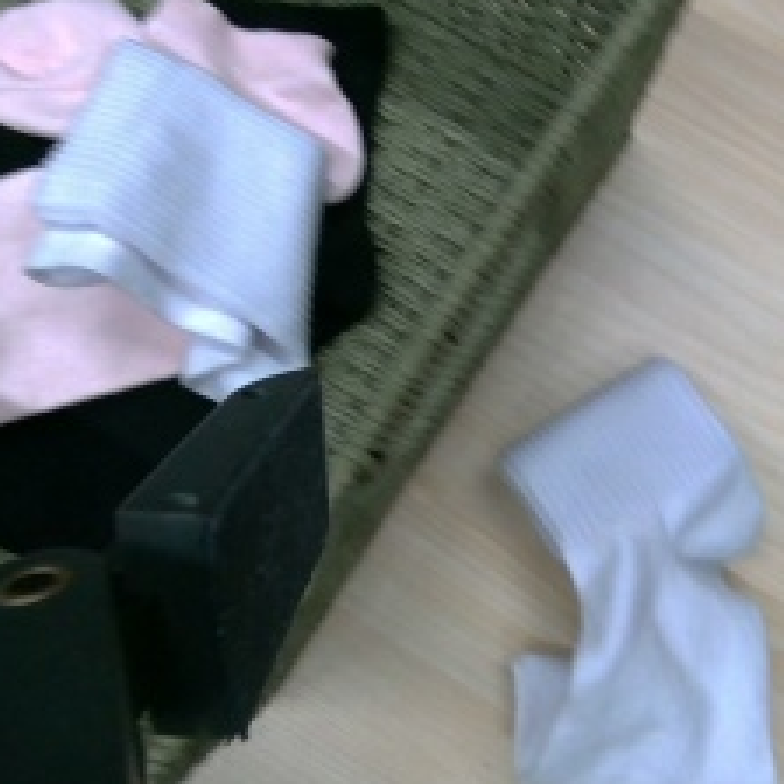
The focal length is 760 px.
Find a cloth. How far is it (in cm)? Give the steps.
Position in the image: (180, 204)
Edge pixels: (151, 308), (267, 112)
Span in the image = sqrt((267 - 151)^2 + (308 - 112)^2) = 228 px
Physical span ≈ 7.8 cm
Distance from the camera = focal length * physical span / span in the image = 760 * 7.8 / 228 = 26.0 cm
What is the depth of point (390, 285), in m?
0.286
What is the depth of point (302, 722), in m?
0.260
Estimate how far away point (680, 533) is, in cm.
25.8
